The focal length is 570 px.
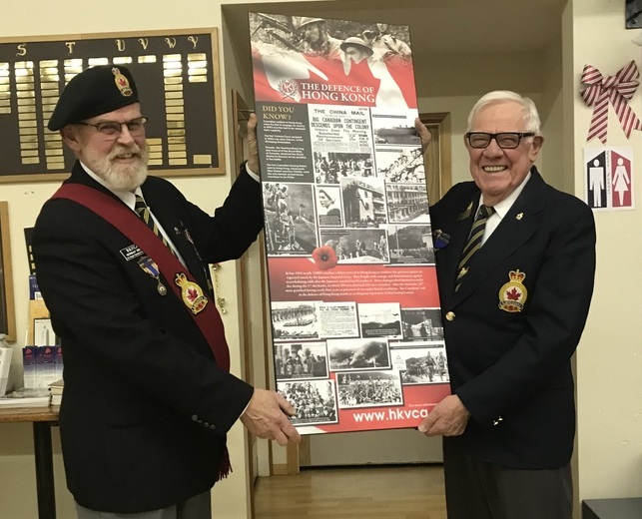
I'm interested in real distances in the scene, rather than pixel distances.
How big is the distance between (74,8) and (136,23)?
0.27 metres

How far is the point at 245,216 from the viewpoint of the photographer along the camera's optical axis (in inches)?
66.5

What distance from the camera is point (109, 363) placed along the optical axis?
1281 mm

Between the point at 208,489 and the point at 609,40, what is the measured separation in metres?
2.32

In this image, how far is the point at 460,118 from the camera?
3.37m

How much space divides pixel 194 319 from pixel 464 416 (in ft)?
2.30

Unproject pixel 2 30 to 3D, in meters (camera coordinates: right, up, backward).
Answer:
(-1.35, 0.97, -2.44)

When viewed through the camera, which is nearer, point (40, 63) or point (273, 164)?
point (273, 164)

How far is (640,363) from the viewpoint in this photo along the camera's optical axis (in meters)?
2.47

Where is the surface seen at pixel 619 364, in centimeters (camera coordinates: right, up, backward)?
(129, -45, -247)

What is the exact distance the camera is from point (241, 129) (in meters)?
3.07

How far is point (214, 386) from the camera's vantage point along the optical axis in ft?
4.25

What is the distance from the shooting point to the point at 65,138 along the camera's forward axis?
1.38 metres

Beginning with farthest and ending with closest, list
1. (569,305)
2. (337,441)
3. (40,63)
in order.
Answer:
(337,441) → (40,63) → (569,305)

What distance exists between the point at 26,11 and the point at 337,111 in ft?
5.60

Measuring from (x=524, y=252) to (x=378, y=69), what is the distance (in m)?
0.63

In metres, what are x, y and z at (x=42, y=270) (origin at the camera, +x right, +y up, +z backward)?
(-0.63, -0.03, -1.30)

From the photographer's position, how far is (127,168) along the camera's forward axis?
138 centimetres

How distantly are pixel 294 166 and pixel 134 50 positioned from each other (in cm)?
134

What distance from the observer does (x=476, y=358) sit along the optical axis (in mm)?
1461

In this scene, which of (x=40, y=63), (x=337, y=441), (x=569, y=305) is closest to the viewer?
(x=569, y=305)

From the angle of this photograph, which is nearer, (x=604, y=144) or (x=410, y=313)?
(x=410, y=313)

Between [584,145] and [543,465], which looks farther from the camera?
[584,145]
